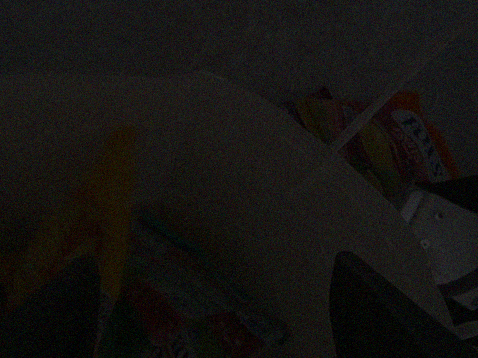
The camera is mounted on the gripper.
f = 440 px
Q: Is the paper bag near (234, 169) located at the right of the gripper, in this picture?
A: Yes
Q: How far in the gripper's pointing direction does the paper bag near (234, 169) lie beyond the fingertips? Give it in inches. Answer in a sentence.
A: For the fingertips to be even with the paper bag near (234, 169), the arm must advance 4 inches.
